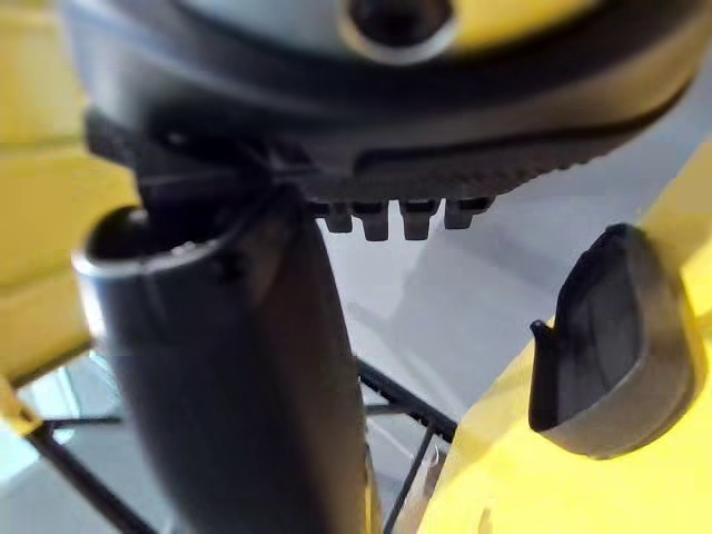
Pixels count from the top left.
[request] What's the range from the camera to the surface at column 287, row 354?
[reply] Approximately 55 millimeters.
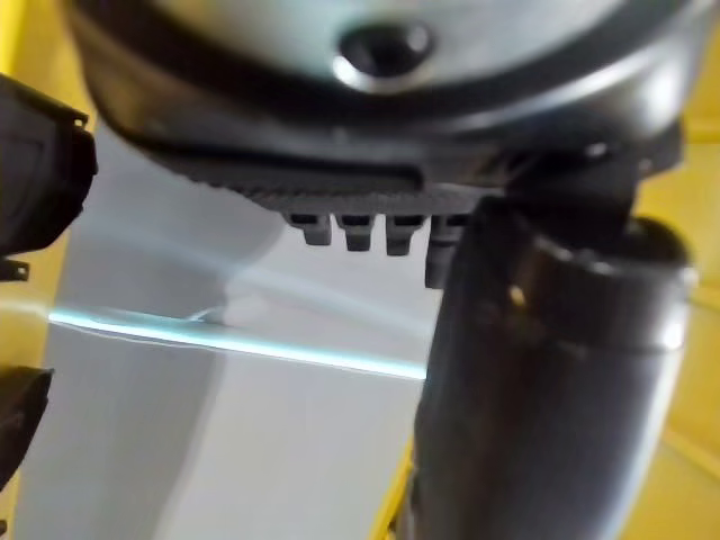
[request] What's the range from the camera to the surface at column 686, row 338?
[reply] Approximately 173 millimeters.
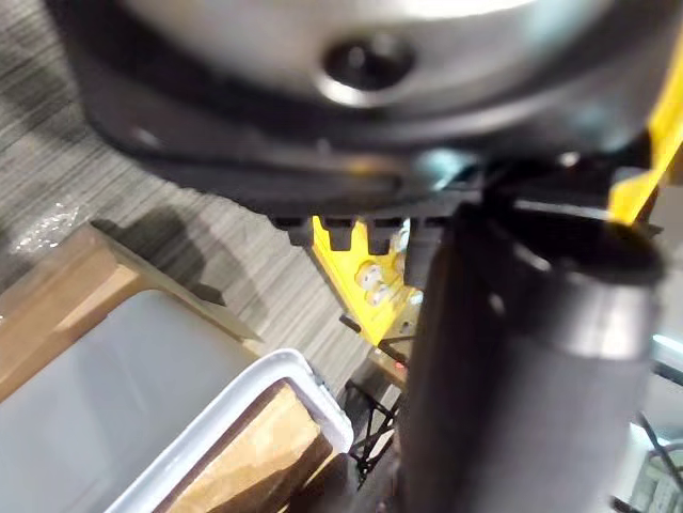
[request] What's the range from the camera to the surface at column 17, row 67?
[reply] Approximately 429 millimeters.
